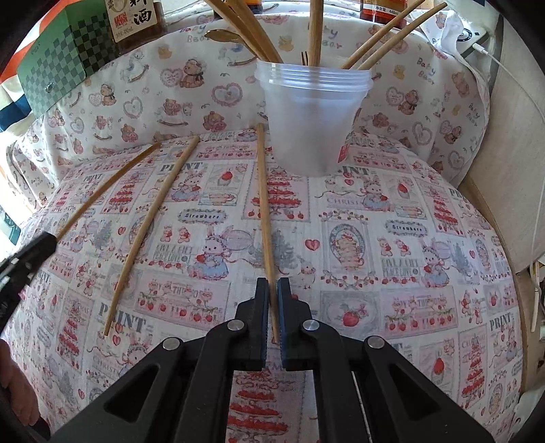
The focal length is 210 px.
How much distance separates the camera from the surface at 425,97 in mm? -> About 165 mm.
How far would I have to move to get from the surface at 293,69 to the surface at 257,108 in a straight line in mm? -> 123 mm
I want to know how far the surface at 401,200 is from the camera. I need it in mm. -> The depth is 169 mm.
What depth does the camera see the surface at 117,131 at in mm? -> It's about 217 mm away.
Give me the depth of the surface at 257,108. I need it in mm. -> The depth is 217 mm.
